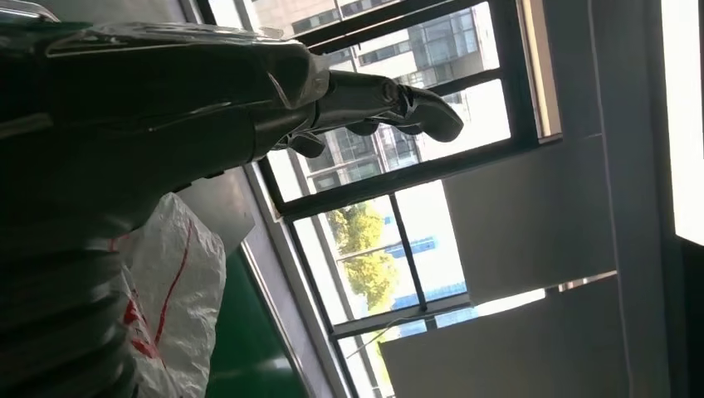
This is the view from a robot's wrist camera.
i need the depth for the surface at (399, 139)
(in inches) 85.6
